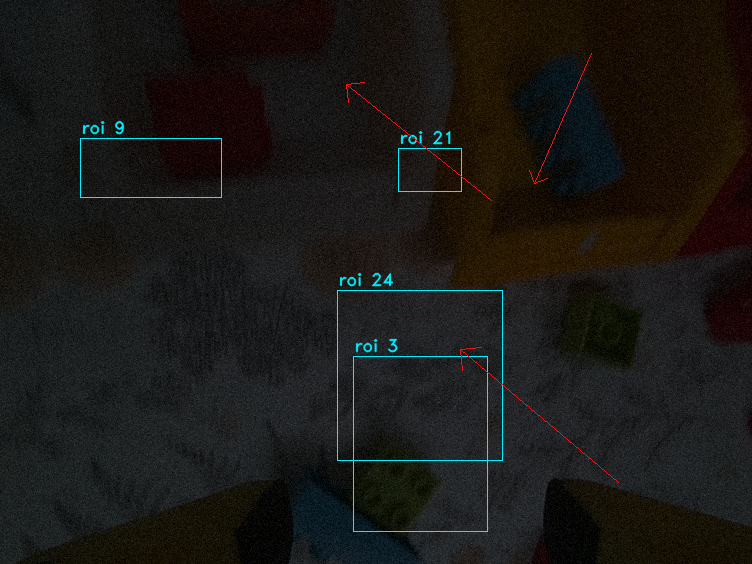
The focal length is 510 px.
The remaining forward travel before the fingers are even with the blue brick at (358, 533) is 81mm.
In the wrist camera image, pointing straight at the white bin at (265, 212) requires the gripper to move up.
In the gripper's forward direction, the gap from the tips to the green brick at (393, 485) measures 102mm.
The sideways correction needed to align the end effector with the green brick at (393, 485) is 9mm to the left.
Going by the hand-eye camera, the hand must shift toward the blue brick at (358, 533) down.
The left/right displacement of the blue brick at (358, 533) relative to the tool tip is 23mm to the left.
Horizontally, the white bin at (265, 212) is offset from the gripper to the left.
